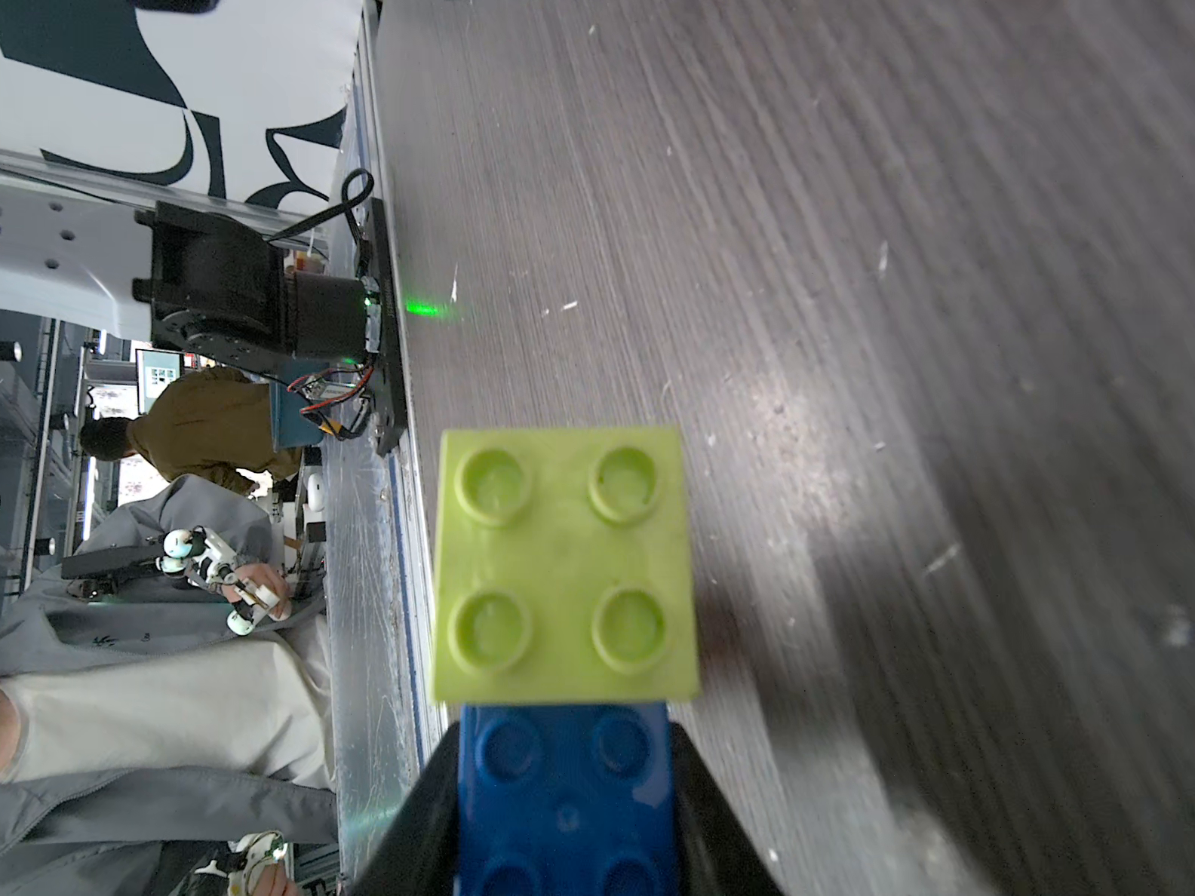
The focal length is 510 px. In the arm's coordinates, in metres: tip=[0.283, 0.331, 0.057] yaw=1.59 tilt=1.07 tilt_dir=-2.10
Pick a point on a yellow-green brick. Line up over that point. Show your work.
Yellow-green brick: pixel (561, 551)
Spot straight below the gripper: (741, 690)
Gap right in the image ≈ 0.019 m, after correcting for the viewing angle (in raw pixels, the point is left of the landing spot)
Gap up in the image ≈ 0.038 m
Image right, in the arm's axes = (cos(yaw), sin(yaw)) = (cos(1.59), sin(1.59)) = (-0.019, 1.000)
Image up, in the arm's axes = (-sin(yaw), cos(yaw)) = (-1.000, -0.019)
Move = gap right × image right + gap up × image up = 0.019 × (-0.019, 1.000) + 0.038 × (-1.000, -0.019) = (-0.038, 0.018) m
Goal = tip + move = (0.283, 0.331) + (-0.038, 0.018) = (0.245, 0.349) m
Distance to move = √((-0.038)² + 0.018²) = 0.042 m
Lined up before the move (within 0.02 m)? 0.042 ≥ 0.02, so no
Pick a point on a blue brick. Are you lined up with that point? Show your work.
Blue brick: pixel (566, 793)
Spot straight below the gripper: (741, 690)
Gap right in the image ≈ 0.020 m, after correcting for the viewing angle (in raw pixels, the point is left of the landing spot)
Gap up in the image ≈ 0.007 m, after correcting for the viewing angle (in raw pixels, the point is below the landing spot)
Image right, in the arm's axes = (cos(yaw), sin(yaw)) = (cos(1.59), sin(1.59)) = (-0.019, 1.000)
Image up, in the arm's axes = (-sin(yaw), cos(yaw)) = (-1.000, -0.019)
Move = gap right × image right + gap up × image up = 0.020 × (-0.019, 1.000) + 0.007 × (-1.000, -0.019) = (-0.007, 0.020) m
Goal = tip + move = (0.283, 0.331) + (-0.007, 0.020) = (0.276, 0.351) m
Distance to move = √((-0.007)² + 0.020²) = 0.021 m
Lined up (within 0.02 m)? 0.021 ≥ 0.02, so no
